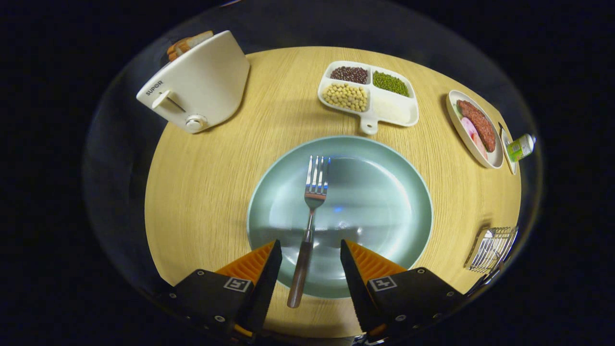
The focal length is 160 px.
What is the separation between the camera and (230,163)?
0.700 ft

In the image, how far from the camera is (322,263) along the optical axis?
16.5 cm

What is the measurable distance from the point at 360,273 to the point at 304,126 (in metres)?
0.209

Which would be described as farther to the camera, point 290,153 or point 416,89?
point 416,89

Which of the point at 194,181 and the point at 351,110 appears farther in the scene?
the point at 194,181

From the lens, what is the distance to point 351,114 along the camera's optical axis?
21.0 centimetres

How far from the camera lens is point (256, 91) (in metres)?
0.244

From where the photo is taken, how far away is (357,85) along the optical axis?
20.4 cm

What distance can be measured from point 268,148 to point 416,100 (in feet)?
0.843

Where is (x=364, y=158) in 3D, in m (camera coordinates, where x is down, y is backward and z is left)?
(-0.028, -0.179, -0.063)

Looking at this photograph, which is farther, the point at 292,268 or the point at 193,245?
the point at 193,245

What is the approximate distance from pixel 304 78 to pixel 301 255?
325 millimetres

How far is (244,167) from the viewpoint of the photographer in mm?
209

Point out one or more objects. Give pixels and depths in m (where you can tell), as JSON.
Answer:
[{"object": "pale green plate", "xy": [384, 191], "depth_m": 0.173}, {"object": "small green bottle", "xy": [521, 146]}, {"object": "round wooden table", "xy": [211, 173], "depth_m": 0.214}, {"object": "metal fork", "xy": [310, 216], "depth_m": 0.175}, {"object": "wire cutlery holder", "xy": [491, 249]}, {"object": "white toaster", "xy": [199, 84], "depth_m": 0.122}]

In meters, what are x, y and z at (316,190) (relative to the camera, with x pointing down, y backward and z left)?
(0.015, -0.181, -0.006)

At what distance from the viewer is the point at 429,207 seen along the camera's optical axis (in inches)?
5.54

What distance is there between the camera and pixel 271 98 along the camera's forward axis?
0.234m

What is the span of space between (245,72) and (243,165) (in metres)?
0.238
